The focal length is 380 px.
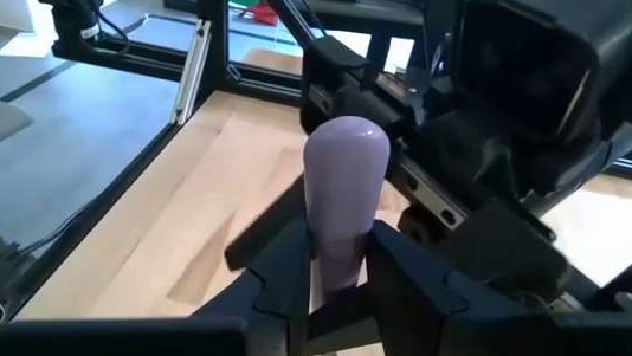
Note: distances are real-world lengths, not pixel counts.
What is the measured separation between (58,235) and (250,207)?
0.183 metres

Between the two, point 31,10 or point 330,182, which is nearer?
point 330,182

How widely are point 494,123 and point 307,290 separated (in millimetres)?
96

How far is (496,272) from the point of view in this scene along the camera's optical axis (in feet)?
0.380

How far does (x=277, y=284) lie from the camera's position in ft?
0.224

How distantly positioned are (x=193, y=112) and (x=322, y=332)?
18.92 inches

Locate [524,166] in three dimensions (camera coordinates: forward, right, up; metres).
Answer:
(0.143, 0.077, 0.004)

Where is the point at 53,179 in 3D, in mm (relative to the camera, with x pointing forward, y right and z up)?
(1598, -1123, -5)

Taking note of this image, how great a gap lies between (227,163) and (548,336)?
45.0 centimetres

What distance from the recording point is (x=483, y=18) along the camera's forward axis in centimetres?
12.0

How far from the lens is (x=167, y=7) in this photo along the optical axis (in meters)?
3.201

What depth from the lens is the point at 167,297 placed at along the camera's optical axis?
32.5 centimetres

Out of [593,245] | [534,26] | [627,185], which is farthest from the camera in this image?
[627,185]

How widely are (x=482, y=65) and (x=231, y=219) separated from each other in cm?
31.8

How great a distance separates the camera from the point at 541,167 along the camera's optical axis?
0.142 meters

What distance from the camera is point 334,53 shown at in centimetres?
17.1

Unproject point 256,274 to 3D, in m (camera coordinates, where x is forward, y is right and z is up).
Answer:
(0.072, -0.011, -0.018)

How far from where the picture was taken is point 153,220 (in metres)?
0.386

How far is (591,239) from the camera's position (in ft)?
1.483

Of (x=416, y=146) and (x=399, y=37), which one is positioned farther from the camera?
(x=399, y=37)

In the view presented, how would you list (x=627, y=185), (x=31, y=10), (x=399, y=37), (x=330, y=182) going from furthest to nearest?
1. (x=31, y=10)
2. (x=399, y=37)
3. (x=627, y=185)
4. (x=330, y=182)

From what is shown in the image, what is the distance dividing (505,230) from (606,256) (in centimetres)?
41.8

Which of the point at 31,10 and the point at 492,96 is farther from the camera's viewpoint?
the point at 31,10
